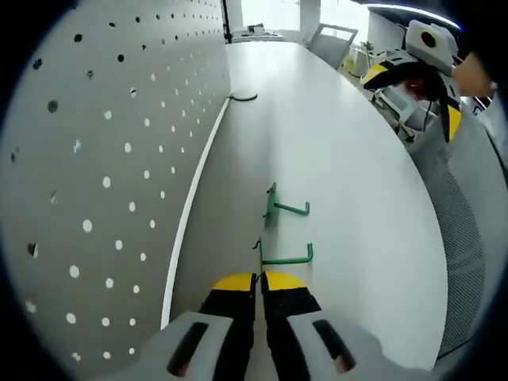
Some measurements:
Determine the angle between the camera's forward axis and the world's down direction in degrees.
34

